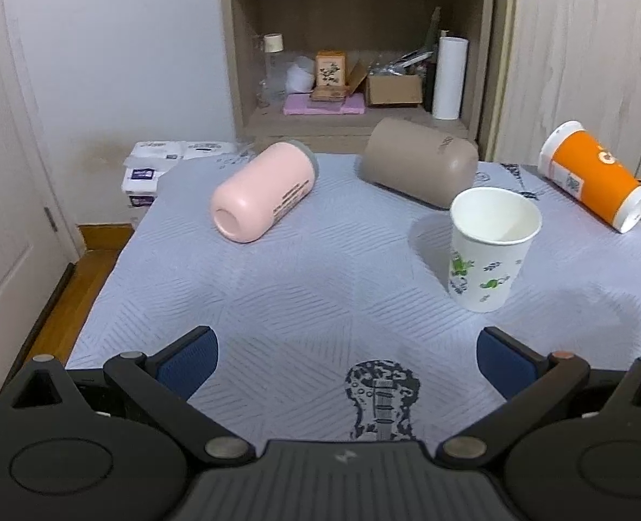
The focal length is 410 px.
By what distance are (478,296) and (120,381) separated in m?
0.264

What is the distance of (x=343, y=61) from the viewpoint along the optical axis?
83.9 centimetres

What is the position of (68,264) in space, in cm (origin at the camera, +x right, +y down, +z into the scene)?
(-98.8, 3.2, 136.9)

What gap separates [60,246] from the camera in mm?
1305

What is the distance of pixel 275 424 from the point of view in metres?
0.241

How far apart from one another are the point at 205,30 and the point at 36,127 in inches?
27.91

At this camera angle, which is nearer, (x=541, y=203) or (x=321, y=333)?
(x=321, y=333)

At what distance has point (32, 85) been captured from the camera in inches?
39.82

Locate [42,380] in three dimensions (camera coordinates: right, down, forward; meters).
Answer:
(-0.069, 0.030, 0.079)

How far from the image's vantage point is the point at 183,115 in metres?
1.117

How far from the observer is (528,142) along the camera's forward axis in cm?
68.3

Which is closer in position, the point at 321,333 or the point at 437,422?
the point at 437,422

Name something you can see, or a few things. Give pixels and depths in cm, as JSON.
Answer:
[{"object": "desk", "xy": [316, 292], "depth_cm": 32.8}, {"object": "white paper cup", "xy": [490, 253], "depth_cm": 25.7}, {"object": "orange cup", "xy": [594, 177], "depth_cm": 37.1}, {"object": "pink cup", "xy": [265, 196], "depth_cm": 35.3}, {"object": "taupe cup", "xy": [420, 161], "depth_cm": 37.6}]

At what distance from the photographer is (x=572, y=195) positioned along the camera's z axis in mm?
413

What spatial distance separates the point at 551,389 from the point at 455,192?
327 mm

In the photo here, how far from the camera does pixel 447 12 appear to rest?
780mm

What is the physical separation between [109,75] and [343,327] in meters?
1.149

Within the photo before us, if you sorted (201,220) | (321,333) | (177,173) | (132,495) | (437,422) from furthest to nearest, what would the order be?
(177,173) → (201,220) → (321,333) → (437,422) → (132,495)
